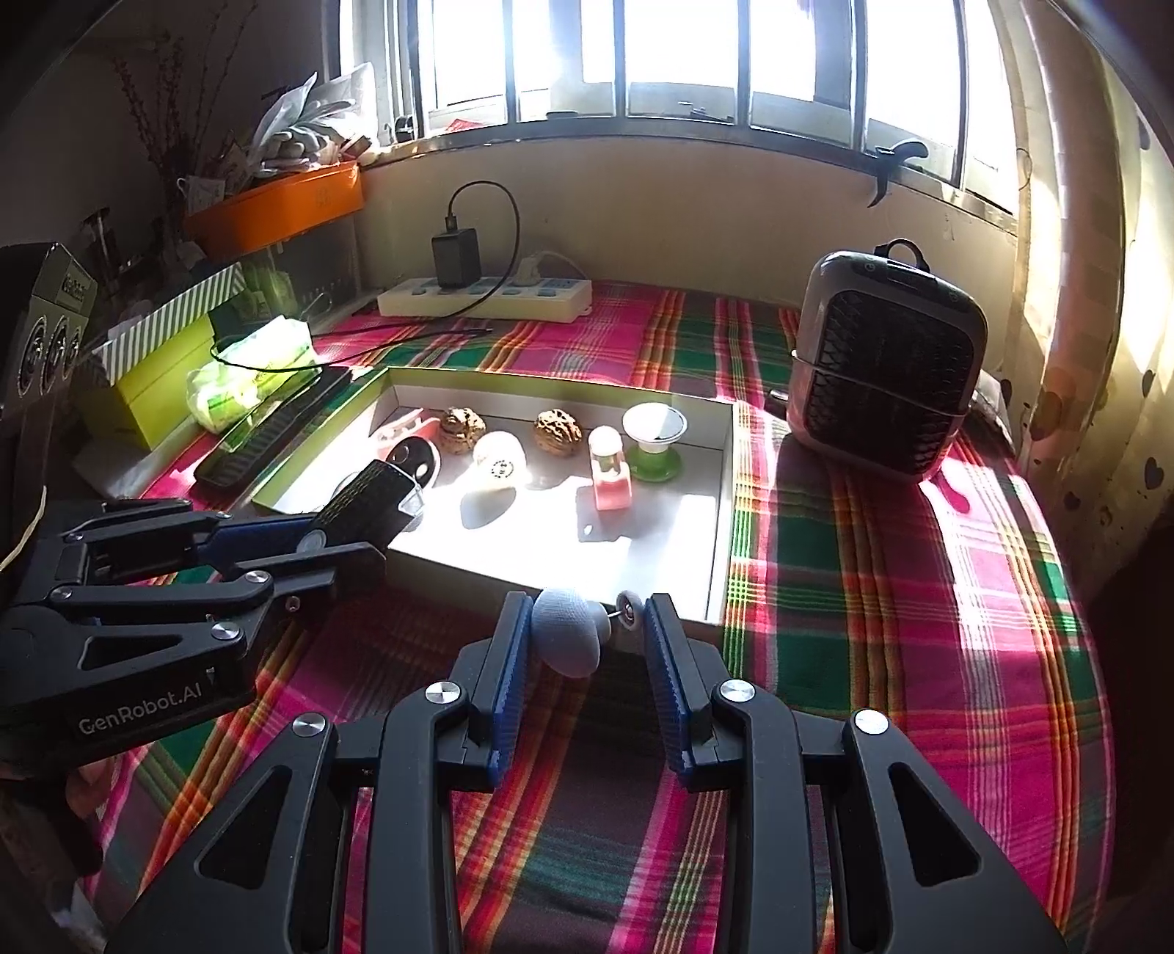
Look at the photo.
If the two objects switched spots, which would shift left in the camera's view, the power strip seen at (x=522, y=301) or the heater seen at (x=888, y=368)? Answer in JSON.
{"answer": "the heater"}
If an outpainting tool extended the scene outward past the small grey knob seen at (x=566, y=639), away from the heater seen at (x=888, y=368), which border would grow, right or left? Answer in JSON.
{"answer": "left"}
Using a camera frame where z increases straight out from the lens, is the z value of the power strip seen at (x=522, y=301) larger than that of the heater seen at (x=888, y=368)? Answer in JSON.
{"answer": "yes"}
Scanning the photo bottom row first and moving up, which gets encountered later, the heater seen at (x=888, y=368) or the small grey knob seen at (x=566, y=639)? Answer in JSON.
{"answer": "the heater"}
